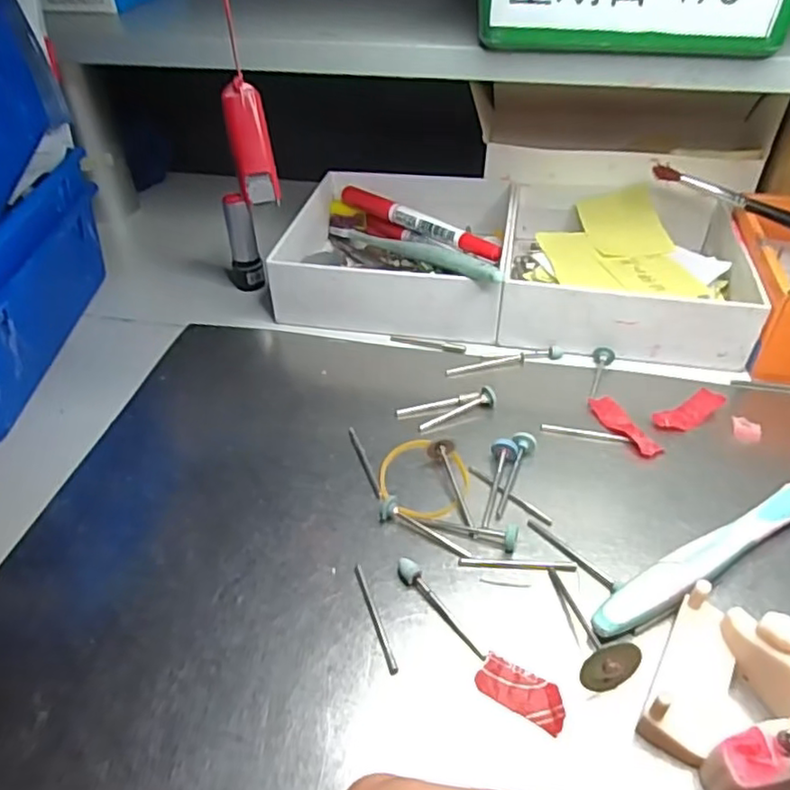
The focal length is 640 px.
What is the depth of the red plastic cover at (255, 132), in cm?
25.3
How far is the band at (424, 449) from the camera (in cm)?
27.7
